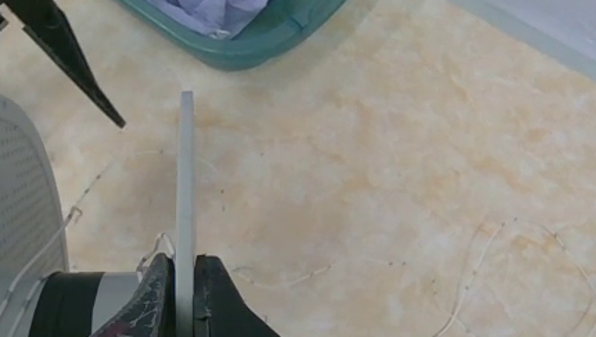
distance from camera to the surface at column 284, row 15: 60 centimetres
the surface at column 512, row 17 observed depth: 63 centimetres
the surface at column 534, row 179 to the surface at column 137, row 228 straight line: 36 centimetres
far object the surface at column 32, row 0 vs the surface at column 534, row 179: the surface at column 534, row 179
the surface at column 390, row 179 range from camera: 56 centimetres
